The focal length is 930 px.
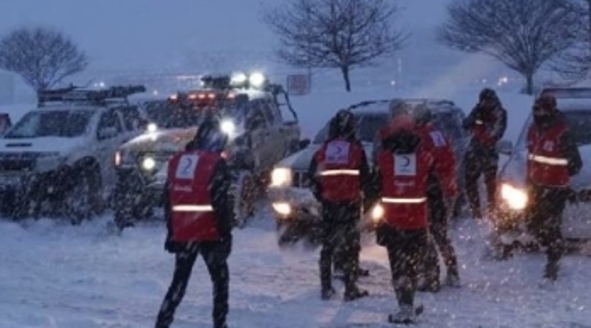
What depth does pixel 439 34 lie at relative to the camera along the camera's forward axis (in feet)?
151

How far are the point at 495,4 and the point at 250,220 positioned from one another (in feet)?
88.7

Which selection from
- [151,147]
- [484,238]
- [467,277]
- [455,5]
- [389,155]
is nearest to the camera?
[389,155]

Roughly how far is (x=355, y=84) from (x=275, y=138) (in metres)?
61.2

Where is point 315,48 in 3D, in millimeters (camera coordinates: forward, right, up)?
(33358, 699, 4137)

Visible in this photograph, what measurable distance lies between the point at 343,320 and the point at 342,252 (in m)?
0.97

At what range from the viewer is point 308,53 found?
33.8 m

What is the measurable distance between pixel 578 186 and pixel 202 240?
170 inches

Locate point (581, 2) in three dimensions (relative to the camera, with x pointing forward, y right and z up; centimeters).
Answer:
(2222, 697, 393)

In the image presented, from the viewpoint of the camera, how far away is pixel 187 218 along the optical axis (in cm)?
716

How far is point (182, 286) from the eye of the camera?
23.6 ft

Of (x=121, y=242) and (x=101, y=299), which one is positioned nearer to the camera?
(x=101, y=299)

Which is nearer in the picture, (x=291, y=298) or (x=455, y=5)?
(x=291, y=298)

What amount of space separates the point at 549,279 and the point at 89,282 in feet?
15.9

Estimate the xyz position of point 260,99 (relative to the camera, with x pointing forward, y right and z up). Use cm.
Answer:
(1609, -59, 111)

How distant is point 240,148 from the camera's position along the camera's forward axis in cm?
1407

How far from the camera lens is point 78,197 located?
15294mm

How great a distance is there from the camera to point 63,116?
16.5 m

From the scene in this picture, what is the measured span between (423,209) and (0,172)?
886 centimetres

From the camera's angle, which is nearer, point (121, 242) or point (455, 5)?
point (121, 242)

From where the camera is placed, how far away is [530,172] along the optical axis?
30.2ft

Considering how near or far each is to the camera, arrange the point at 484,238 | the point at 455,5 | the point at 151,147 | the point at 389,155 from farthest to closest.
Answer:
the point at 455,5 > the point at 151,147 > the point at 484,238 > the point at 389,155

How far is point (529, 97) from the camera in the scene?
2446 centimetres
